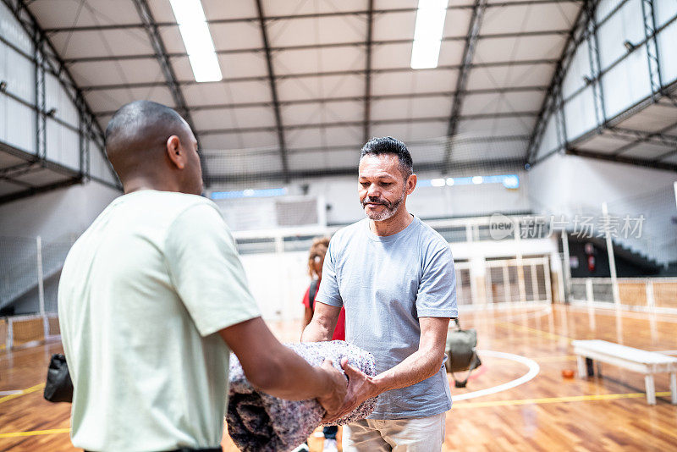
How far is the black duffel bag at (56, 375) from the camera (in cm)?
324.6
